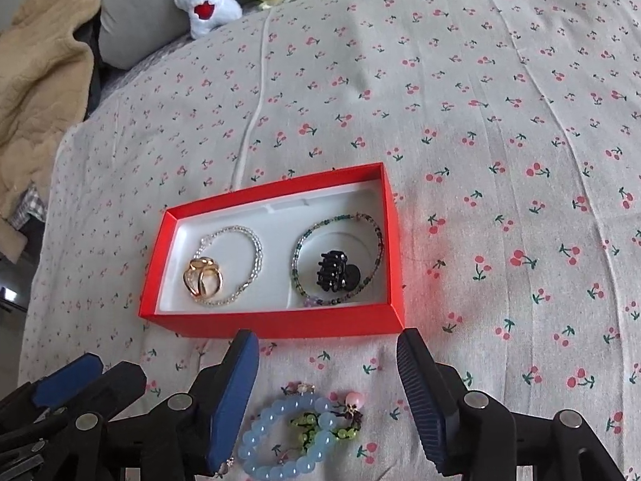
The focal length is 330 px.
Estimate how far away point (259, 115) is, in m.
0.346
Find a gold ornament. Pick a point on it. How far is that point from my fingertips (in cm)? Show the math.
Where the fingertips would meet: pixel (333, 344), depth ≈ 12.9 cm
Gold ornament: pixel (202, 279), depth ≈ 22.5 cm
Ahead = object depth - fingertip depth = 22.5 - 12.9 = 9.6 cm
Right of the fingertips ≈ -9.2 cm
Down from the fingertips ≈ -1.7 cm
Total distance = √(ahead² + right² + down²) = √(9.6² + (-9.2)² + (-1.7)²) = 13.4 cm
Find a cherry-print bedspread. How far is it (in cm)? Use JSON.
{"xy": [556, 129], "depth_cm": 21.5}
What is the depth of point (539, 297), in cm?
17.4
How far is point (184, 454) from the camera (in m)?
0.060
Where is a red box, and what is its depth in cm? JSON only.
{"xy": [280, 322], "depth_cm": 19.4}
